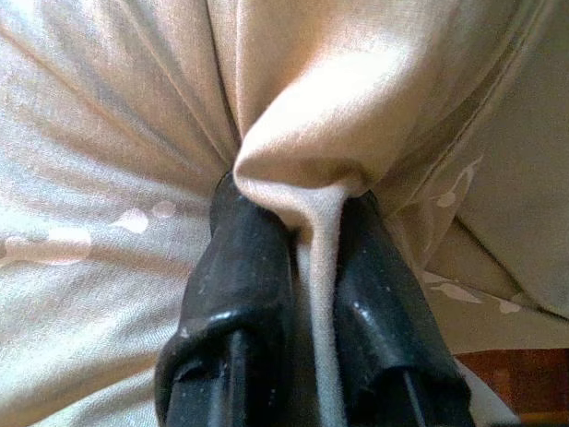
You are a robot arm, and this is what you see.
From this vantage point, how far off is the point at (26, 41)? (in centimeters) 7.8
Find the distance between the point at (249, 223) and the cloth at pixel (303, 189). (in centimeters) 1.1
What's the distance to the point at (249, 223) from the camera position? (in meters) 0.061
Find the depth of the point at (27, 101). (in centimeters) 8.1
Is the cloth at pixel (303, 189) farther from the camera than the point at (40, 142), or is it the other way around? point at (40, 142)
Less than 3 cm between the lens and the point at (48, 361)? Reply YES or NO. NO.
